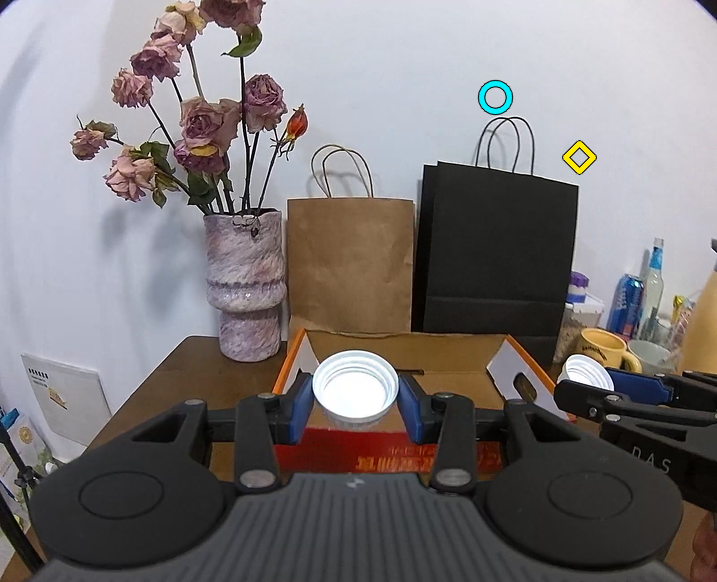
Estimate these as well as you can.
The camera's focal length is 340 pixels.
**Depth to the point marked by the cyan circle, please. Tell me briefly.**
Roughly 0.494 m from the viewpoint.

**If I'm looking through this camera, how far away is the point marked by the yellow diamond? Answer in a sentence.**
It's 0.522 m away.

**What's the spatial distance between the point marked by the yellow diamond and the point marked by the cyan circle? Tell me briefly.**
~0.214 m

